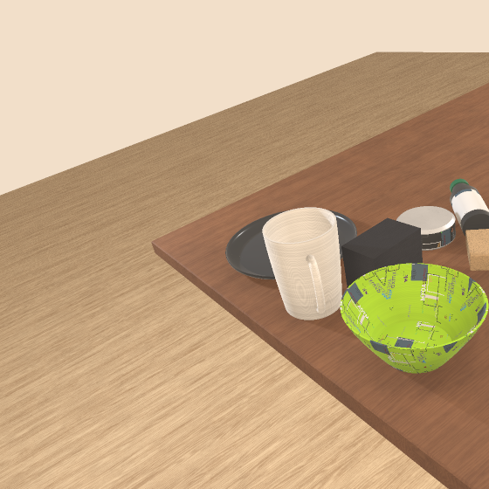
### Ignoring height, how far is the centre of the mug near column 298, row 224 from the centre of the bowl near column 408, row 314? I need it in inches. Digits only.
6.4

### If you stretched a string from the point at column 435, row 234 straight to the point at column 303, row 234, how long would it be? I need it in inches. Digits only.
7.8

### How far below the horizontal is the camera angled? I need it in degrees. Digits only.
28

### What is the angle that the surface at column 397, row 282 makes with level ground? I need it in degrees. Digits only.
63

